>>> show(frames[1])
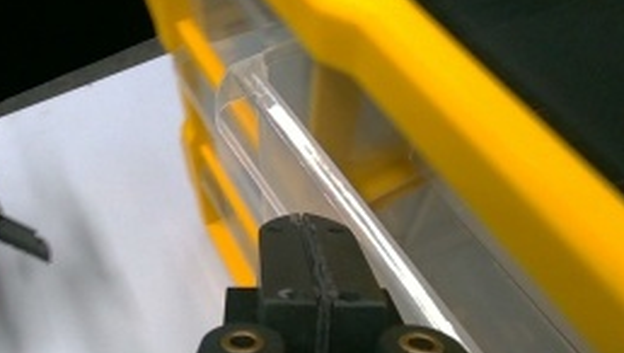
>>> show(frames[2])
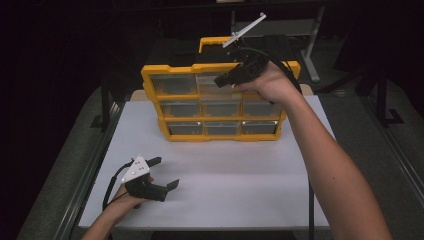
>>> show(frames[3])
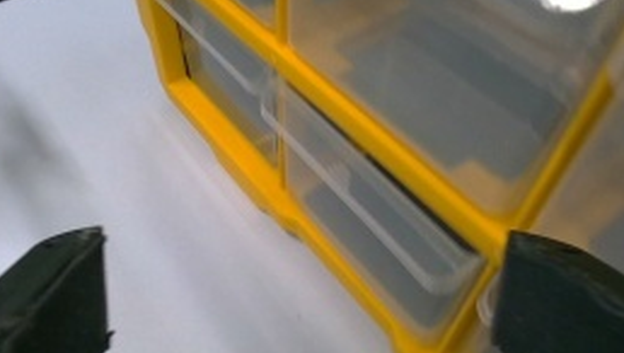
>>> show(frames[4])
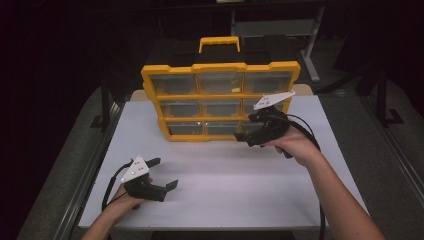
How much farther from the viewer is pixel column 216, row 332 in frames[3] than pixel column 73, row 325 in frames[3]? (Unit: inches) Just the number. 7.6
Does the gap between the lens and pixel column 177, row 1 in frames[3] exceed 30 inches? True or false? False.
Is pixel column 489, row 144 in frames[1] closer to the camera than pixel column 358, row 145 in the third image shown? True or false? True.
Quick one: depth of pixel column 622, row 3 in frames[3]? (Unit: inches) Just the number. 4.2
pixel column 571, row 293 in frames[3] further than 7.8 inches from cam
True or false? False.
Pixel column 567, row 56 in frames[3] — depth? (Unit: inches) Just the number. 4.8
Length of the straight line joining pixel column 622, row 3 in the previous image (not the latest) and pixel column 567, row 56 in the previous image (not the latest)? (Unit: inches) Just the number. 0.7
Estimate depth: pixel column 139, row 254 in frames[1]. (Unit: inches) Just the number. 16.5
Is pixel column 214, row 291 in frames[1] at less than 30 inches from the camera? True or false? True.
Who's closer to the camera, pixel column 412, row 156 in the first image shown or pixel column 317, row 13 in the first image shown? pixel column 317, row 13 in the first image shown
